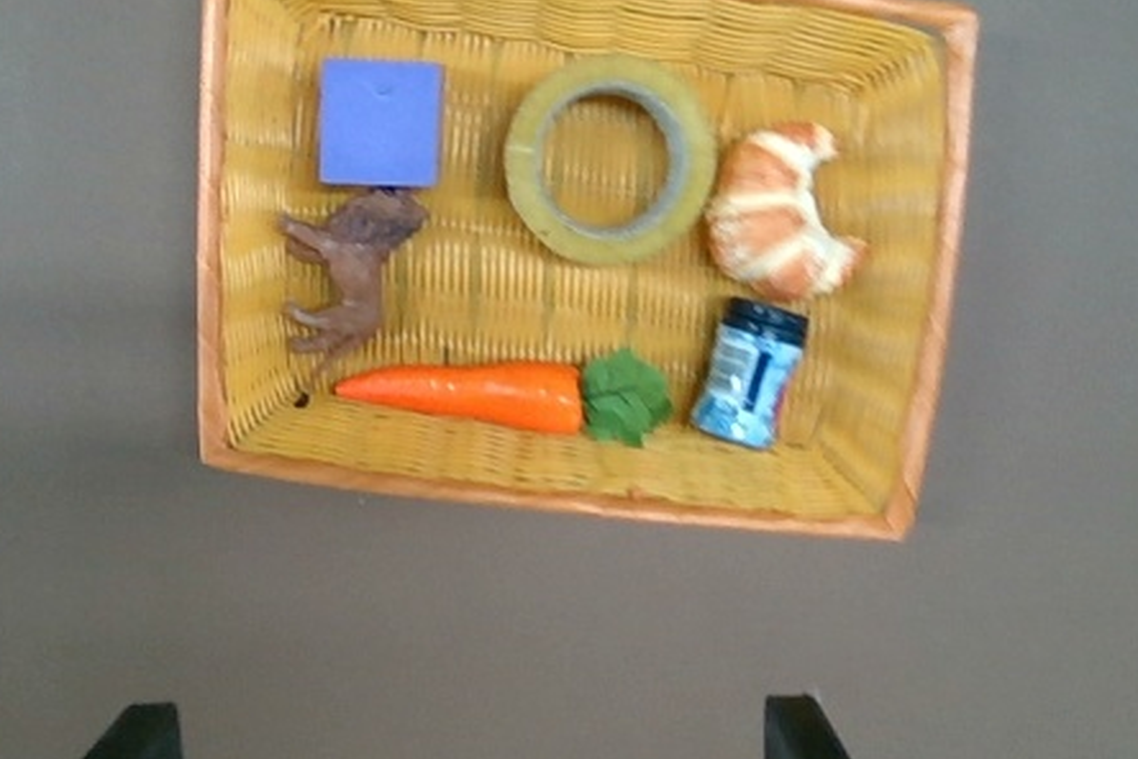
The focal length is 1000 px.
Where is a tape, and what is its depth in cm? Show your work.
Position in the image: (642, 80)
Edge pixels: (506, 160), (716, 160)
Size in pixels = 716 - 506 = 210 px
Real size ≈ 11.3 cm
Depth = focal length × real size / size in pixels = 1000 × 11.3 / 210 = 53.8 cm
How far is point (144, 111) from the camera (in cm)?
55.9
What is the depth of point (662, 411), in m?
0.567
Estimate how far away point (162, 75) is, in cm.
55.6
